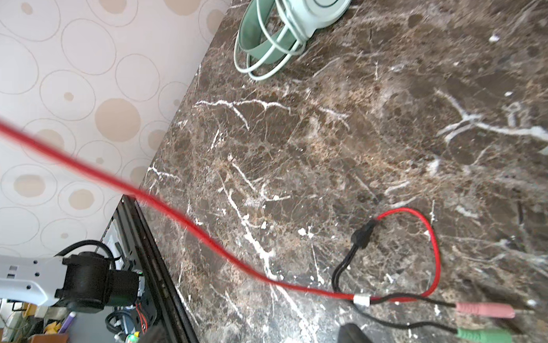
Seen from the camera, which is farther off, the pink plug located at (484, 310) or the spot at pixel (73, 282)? spot at pixel (73, 282)
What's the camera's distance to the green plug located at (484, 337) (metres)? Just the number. 0.198
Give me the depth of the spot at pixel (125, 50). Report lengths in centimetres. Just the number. 61.3
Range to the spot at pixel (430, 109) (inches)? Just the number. 11.0
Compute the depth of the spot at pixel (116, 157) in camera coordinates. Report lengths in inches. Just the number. 26.7
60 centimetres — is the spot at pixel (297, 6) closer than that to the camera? Yes
